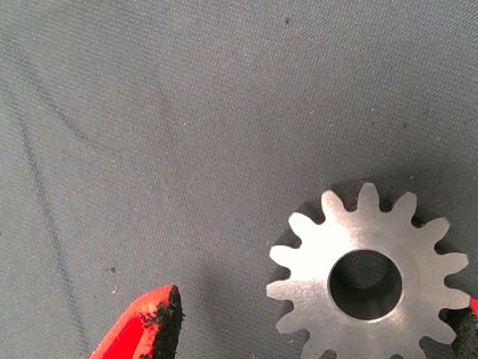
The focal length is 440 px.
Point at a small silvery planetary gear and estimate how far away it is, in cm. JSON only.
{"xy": [374, 339], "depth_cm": 9.9}
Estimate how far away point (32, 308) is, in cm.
12.8
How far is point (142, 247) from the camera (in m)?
0.12
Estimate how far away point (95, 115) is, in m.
0.12
